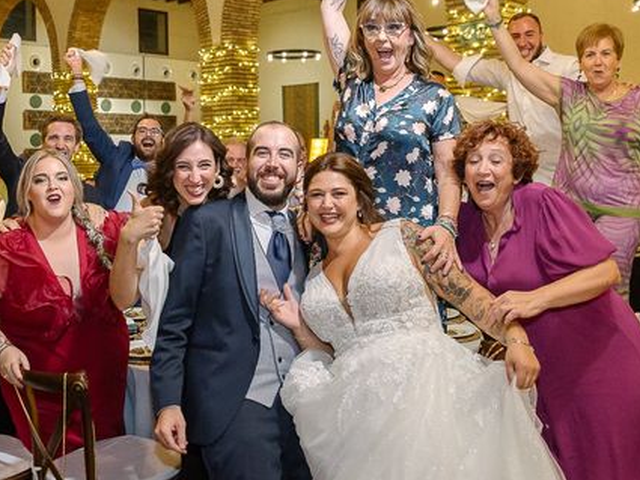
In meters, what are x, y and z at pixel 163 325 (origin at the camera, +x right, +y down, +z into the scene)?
(-0.46, 0.25, 2.33)

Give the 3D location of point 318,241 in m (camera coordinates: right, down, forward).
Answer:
(-0.01, 0.00, 2.47)

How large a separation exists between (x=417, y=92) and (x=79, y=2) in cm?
883

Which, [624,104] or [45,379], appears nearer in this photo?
[45,379]

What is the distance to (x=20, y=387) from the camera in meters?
2.42

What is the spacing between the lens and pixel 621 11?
1130 cm

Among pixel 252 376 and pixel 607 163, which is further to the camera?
pixel 607 163

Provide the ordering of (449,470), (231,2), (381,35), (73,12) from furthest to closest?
1. (73,12)
2. (231,2)
3. (381,35)
4. (449,470)

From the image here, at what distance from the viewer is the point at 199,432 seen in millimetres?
2305

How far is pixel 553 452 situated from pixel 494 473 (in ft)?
1.51

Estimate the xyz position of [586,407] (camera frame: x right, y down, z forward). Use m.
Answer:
(0.77, 0.48, 2.34)

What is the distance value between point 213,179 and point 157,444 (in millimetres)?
967

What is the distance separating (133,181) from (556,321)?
3087 millimetres

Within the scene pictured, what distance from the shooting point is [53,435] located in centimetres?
245

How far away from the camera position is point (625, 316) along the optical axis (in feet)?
8.09

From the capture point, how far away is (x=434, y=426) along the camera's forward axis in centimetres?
206

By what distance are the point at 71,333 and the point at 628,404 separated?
5.87ft

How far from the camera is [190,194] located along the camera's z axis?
255cm

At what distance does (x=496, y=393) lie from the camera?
6.92 ft

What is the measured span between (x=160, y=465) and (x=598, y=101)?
87.9 inches

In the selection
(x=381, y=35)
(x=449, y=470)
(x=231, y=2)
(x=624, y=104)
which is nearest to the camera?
(x=449, y=470)

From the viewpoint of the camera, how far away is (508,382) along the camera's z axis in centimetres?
211

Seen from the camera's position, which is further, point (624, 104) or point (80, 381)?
point (624, 104)
